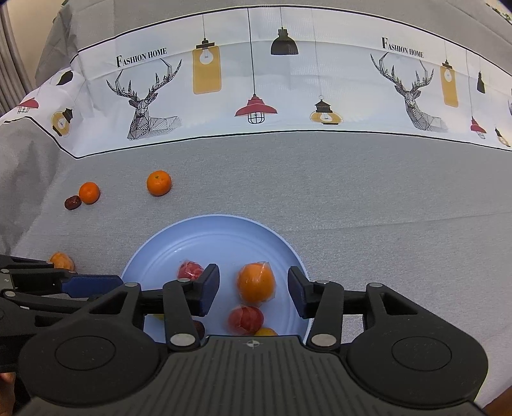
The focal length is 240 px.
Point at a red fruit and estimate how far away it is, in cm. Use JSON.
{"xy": [244, 319], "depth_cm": 19.9}
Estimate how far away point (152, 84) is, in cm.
45.4
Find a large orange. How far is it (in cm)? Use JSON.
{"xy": [255, 280], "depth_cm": 21.4}
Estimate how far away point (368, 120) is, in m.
0.426
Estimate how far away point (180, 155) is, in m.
0.395
